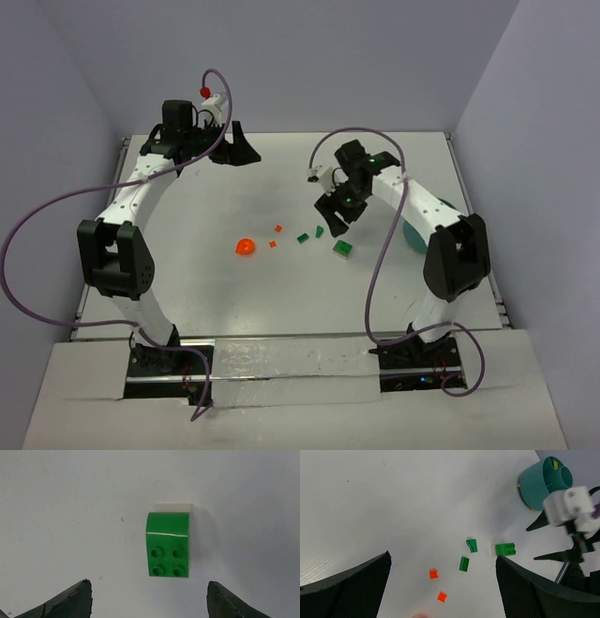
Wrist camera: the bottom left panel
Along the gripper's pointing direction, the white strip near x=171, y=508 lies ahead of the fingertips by 0.103 m.
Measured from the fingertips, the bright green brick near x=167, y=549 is 0.076 m away.
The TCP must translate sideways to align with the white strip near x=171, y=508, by 0.015 m right.
